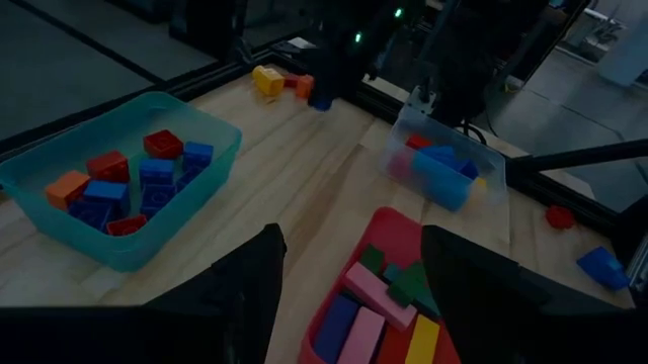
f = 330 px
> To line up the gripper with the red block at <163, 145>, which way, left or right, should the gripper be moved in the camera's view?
Left.
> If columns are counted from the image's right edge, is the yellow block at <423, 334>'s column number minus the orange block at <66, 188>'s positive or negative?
Negative.
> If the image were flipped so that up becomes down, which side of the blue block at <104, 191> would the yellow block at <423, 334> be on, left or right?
Right.
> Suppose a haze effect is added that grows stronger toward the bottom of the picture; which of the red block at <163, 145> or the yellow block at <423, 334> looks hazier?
The yellow block.
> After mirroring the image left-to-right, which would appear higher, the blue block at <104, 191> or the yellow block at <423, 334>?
The blue block.
